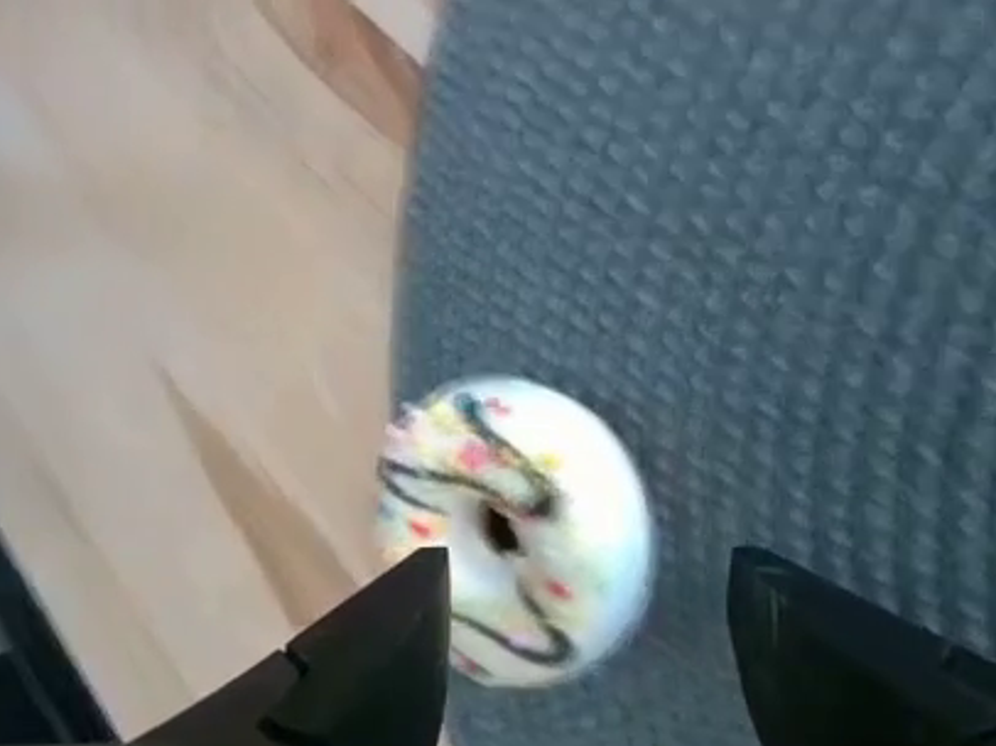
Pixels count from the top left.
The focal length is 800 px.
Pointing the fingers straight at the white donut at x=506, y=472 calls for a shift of 0.5 inches left and 0.3 inches up.
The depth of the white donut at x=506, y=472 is 5.0 inches.
